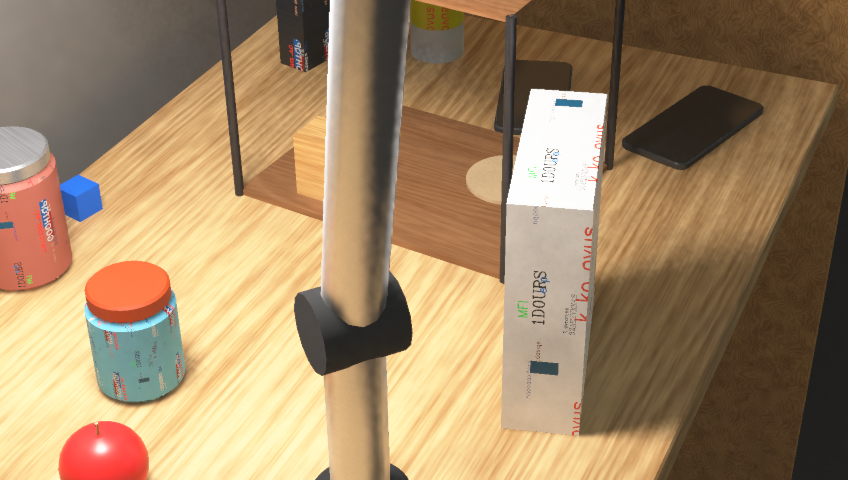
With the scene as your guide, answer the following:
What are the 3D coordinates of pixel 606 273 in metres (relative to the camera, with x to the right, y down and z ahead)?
(0.160, 0.029, 1.264)

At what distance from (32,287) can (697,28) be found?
0.859 m

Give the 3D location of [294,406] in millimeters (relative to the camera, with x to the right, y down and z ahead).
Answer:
(-101, 130, 1122)

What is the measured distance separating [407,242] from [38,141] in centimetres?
33.2

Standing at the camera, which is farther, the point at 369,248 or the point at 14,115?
the point at 14,115

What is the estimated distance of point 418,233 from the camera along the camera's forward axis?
130.9cm

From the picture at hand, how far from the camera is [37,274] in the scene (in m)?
1.242

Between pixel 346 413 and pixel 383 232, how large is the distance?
5.95 inches

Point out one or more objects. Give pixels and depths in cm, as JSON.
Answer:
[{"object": "phone", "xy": [692, 127], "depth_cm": 145.8}, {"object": "jar", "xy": [134, 331], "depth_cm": 108.2}]

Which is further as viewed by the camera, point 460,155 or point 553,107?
point 460,155

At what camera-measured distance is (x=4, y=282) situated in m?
1.240

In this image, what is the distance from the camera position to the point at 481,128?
1466 mm

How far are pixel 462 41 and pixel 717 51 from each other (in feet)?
1.065

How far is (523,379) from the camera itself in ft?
3.501

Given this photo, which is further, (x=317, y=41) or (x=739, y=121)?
(x=317, y=41)

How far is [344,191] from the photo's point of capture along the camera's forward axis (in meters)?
0.812

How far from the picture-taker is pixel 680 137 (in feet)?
4.731

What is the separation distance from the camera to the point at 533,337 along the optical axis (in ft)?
3.424
